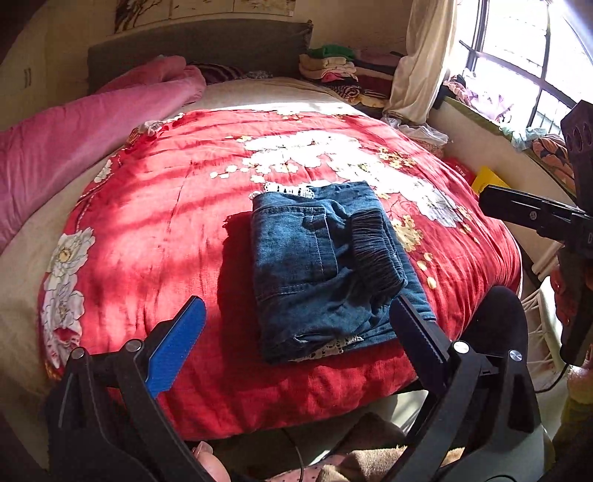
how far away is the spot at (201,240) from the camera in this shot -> Its depth is about 10.1 in.
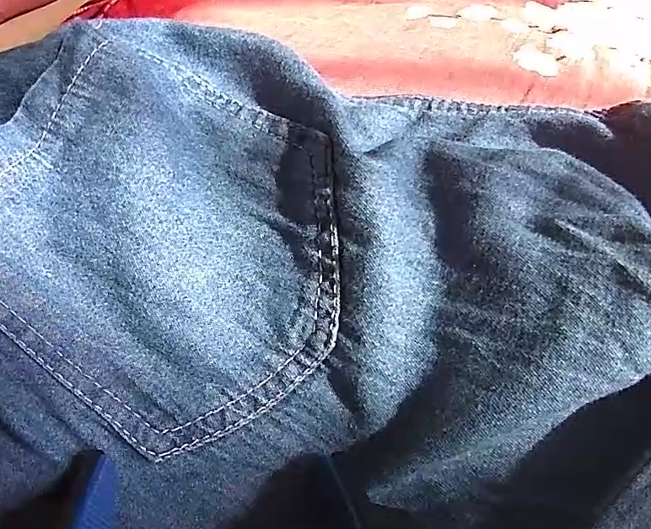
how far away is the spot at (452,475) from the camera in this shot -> Its depth is about 4.0 in.
